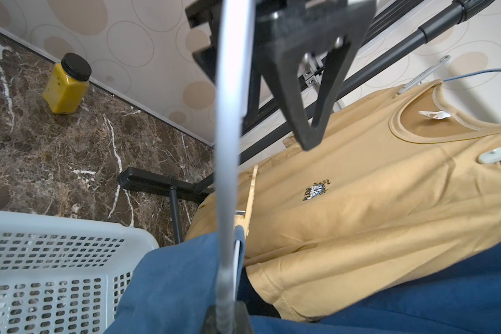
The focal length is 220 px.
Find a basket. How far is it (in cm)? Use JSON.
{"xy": [21, 281], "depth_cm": 28.8}
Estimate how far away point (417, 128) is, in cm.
30.2
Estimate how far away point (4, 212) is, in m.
0.226
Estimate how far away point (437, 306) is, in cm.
17.6
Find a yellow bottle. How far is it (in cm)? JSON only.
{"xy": [67, 86], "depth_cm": 37.4}
